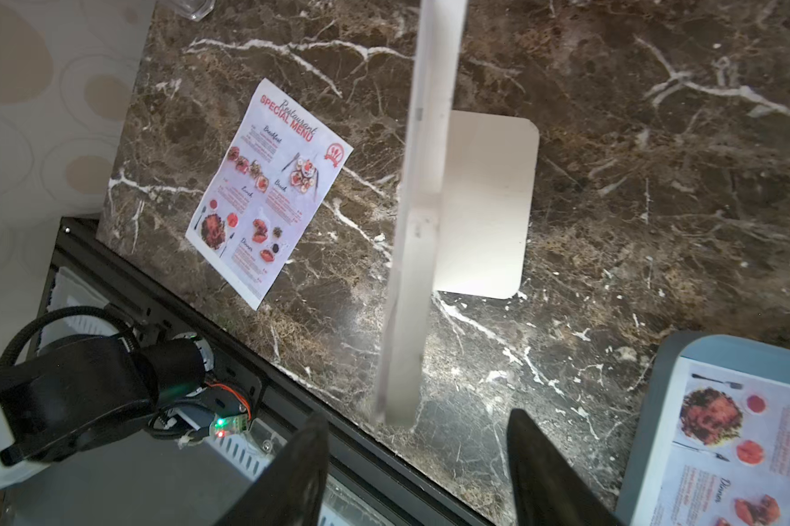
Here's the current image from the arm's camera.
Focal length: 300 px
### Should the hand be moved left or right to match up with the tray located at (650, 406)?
right

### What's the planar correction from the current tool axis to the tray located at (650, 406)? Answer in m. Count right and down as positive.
[0.179, 0.114]

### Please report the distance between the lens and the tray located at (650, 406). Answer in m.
0.233

